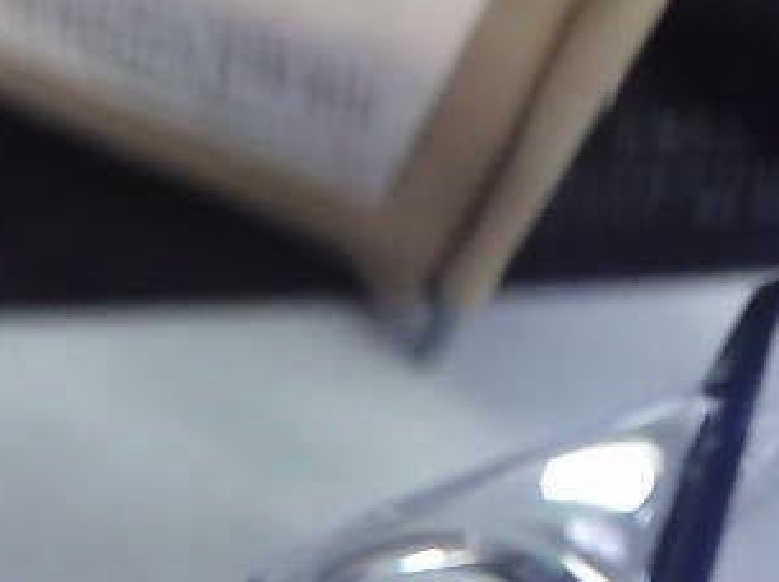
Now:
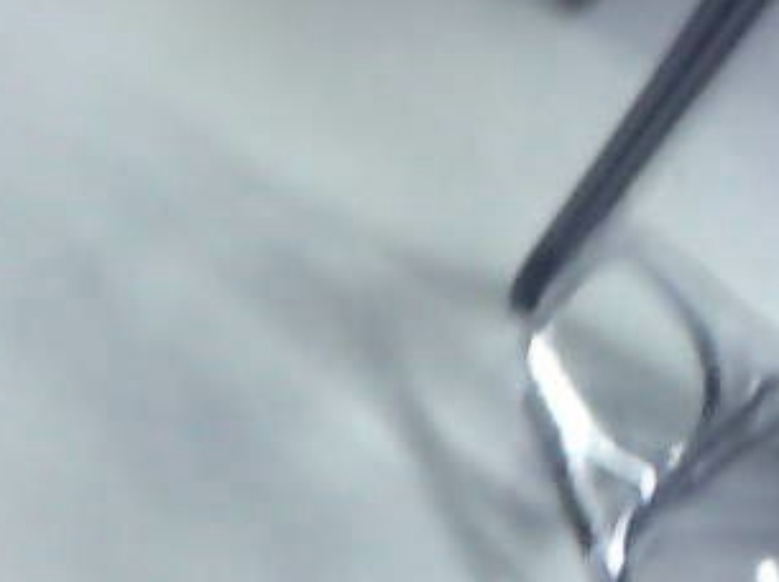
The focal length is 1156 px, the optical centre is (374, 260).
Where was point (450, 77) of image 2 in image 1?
[321, 429]
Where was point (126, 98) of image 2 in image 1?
[57, 463]
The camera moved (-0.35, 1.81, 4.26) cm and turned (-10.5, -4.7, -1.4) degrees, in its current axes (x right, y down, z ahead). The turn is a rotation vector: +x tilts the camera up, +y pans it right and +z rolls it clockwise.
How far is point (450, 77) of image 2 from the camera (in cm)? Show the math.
Same point in image 1: (321, 429)
Lens distortion: small
Without the rotation = (321, 429) rotated by (10.5, 4.7, 1.4) degrees = (415, 216)
Shift in y = 216 − 77 = 139 px
Pixels from centre = 216 − 260 = -44 px
Depth = (focal length × move down − pixels from centre × move ahead) ÷ shift = (1156 × 1.81 − (-44) × 4.26) ÷ 139 = (2092.36 − (-187.44)) ÷ 139 = 2279.8 ÷ 139 = 16.4 cm
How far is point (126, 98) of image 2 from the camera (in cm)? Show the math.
Same point in image 1: (57, 463)
Lens distortion: small
Without the rotation = (57, 463) rotated by (10.5, 4.7, 1.4) degrees = (159, 241)
Shift in y = 241 − 98 = 143 px
Pixels from centre = 241 − 260 = -19 px
Depth = (focal length × move down − pixels from centre × move ahead) ÷ shift = (1156 × 1.81 − (-19) × 4.26) ÷ 143 = (2092.36 − (-80.94)) ÷ 143 = 2173.3 ÷ 143 = 15.2 cm
